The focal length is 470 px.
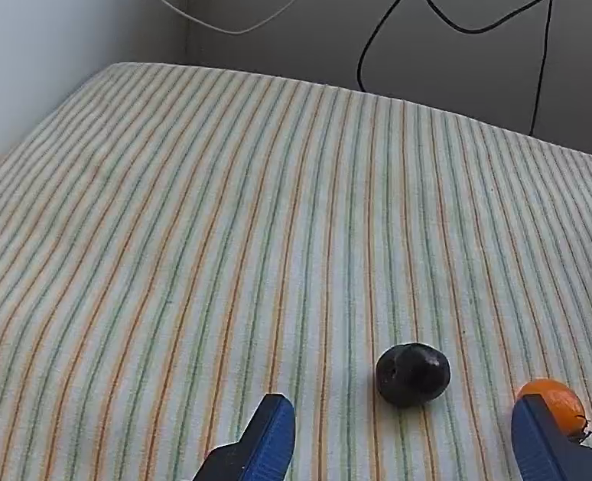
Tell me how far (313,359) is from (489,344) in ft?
0.242

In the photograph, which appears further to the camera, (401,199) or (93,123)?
(93,123)

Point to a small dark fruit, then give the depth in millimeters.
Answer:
(413, 374), 149 millimeters

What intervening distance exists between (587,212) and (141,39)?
1.325 feet

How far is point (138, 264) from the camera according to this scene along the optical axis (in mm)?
193

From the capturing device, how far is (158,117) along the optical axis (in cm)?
27.8

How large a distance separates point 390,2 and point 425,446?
0.451 meters

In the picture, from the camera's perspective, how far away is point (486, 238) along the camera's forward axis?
22.3 cm

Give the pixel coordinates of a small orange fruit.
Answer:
(555, 402)

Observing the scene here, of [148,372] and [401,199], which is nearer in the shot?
[148,372]

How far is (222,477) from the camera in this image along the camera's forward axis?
0.080 m

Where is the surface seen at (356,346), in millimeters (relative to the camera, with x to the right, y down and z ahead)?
(22, 40, 173)

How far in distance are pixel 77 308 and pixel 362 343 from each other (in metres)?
0.115

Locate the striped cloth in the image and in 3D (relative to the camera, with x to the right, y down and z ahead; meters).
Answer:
(183, 232), at (-0.051, -0.004, 0.209)

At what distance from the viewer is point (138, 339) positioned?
0.548ft

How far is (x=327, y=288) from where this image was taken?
19.3 centimetres

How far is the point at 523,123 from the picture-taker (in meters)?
0.518

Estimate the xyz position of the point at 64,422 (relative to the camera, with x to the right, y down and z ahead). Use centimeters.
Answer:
(-8.3, 5.8, 14.0)

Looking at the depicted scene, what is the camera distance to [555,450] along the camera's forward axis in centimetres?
7.4

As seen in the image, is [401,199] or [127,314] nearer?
[127,314]
